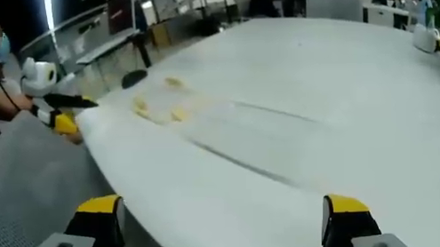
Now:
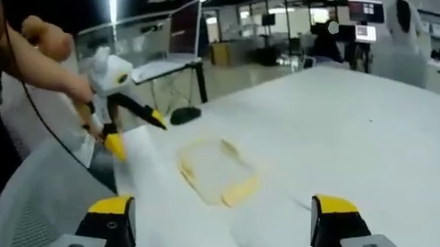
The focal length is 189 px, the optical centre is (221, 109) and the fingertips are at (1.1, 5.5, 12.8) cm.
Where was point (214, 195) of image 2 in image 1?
[166, 116]
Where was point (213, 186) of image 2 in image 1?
[164, 111]
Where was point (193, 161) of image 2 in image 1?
[145, 99]
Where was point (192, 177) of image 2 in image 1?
[145, 110]
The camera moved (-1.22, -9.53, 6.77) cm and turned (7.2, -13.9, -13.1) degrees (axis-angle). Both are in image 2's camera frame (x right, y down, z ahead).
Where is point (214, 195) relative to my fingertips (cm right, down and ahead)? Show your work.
Match in image 1: (166, 116)
Lens distortion: too large to triangulate
Estimated depth ≈ 28.4 cm
Right of the camera ≈ -1.1 cm
Down from the camera ≈ 14.0 cm
Offset = (right, down, depth) - fingertips = (-1.1, 14.0, 28.4) - (1.1, 5.5, 12.8) = (-2.2, 8.5, 15.6) cm
Would the fingertips close on that exact spot? no
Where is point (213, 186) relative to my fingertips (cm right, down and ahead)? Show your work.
Match in image 1: (164, 111)
Lens distortion: too large to triangulate
Estimated depth ≈ 30.3 cm
Right of the camera ≈ -1.3 cm
Down from the camera ≈ 13.2 cm
Offset = (right, down, depth) - fingertips = (-1.3, 13.2, 30.3) - (1.1, 5.5, 12.8) = (-2.4, 7.7, 17.5) cm
Would the fingertips close on that exact spot? no
